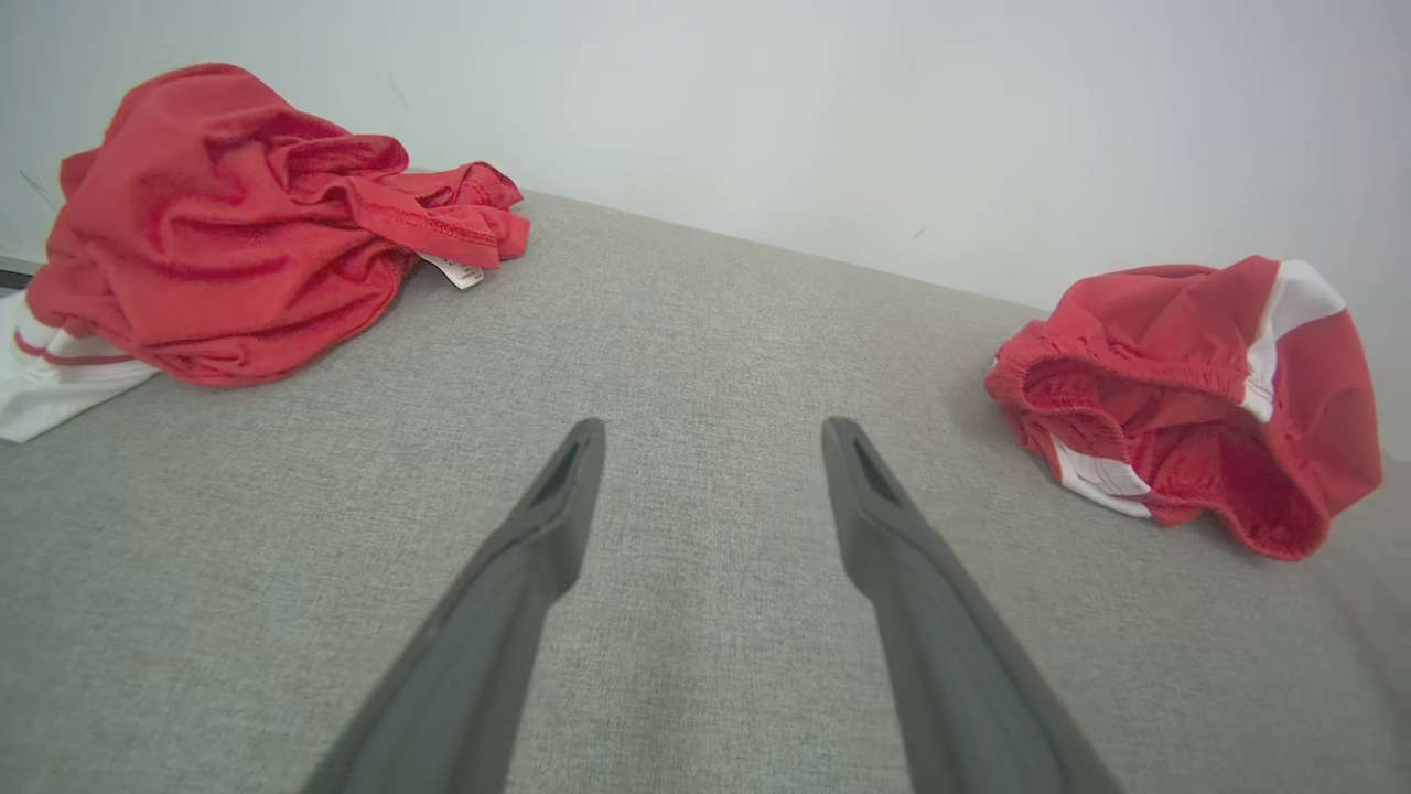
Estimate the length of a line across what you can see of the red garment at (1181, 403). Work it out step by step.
True size ≈ 13.4 cm
Opposite edges: (1168, 265), (1192, 519)
Size in the image = √((1192 - 1168)² + (519 - 265)²) = 255 px
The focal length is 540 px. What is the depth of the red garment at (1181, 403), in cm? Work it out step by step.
Depth = focal length × true size / size in the image = 540 × 13.4 / 255 = 28.4 cm
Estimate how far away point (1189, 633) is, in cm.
22.9
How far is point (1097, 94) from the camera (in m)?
0.536
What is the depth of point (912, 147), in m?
0.570
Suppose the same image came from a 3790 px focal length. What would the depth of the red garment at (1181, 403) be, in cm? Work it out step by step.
Depth = focal length × true size / size in the image = 3790 × 13.4 / 255 = 199.2 cm
